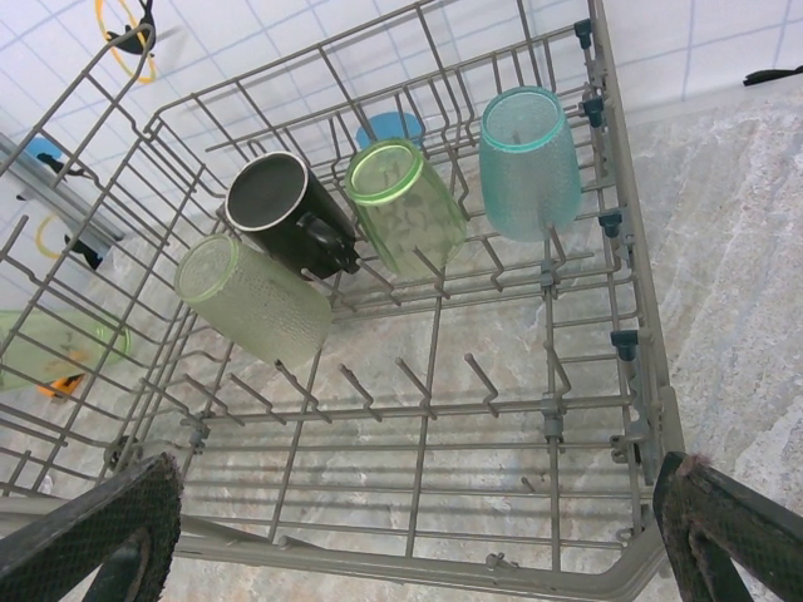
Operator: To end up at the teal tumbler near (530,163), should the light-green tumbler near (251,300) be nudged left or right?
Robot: Right
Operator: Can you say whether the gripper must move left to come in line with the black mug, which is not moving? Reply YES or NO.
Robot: YES
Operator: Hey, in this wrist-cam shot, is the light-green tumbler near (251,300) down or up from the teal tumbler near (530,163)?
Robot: Down
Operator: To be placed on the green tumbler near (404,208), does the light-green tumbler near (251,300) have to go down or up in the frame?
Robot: Up
